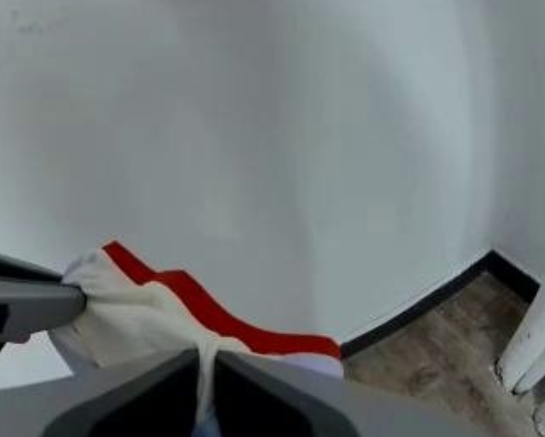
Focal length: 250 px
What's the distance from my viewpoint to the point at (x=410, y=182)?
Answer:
19.5 in
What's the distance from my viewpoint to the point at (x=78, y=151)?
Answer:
10.6 in
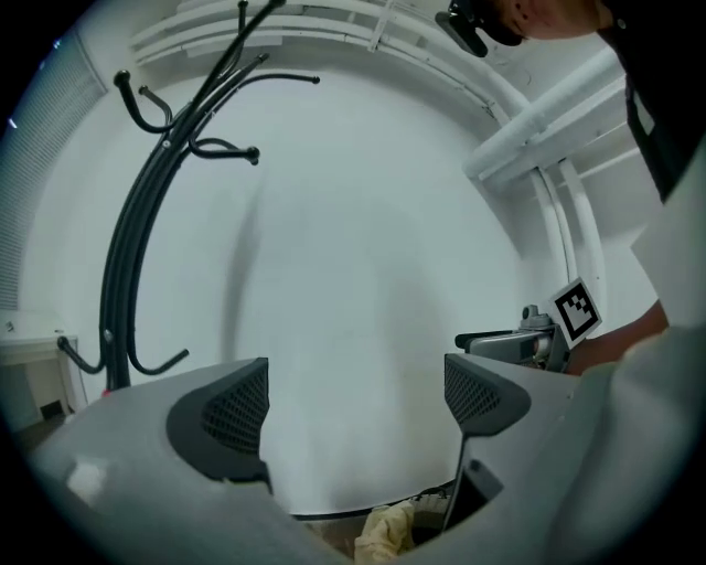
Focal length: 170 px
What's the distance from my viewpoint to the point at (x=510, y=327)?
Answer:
29.8 in
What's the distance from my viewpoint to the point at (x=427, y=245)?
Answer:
25.8 in
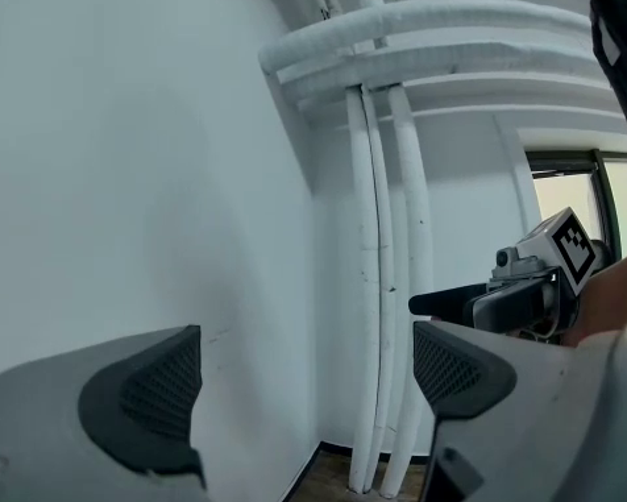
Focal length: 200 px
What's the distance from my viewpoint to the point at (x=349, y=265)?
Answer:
38.6 in
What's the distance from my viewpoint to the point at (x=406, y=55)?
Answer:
22.1 in
